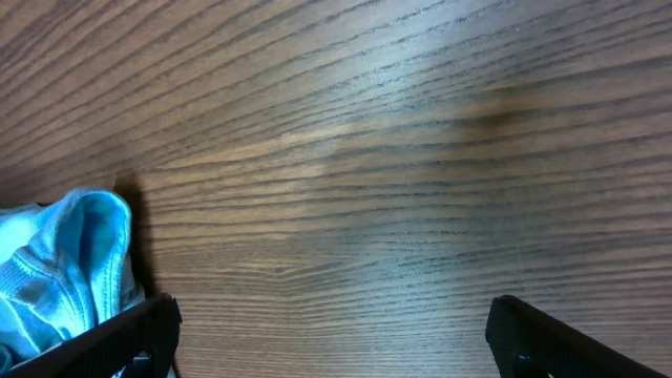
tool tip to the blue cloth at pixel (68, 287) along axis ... 7.5 cm
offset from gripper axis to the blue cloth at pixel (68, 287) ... left by 14.8 cm, down by 5.8 cm
